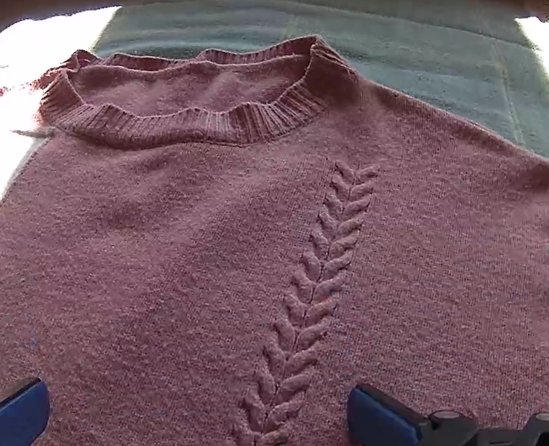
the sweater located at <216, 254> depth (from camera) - 19.3 centimetres
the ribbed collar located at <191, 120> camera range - 23.8 centimetres
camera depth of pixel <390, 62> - 29.5 centimetres
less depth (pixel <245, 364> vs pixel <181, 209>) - Pixel <245, 364>
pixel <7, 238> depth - 21.1 centimetres
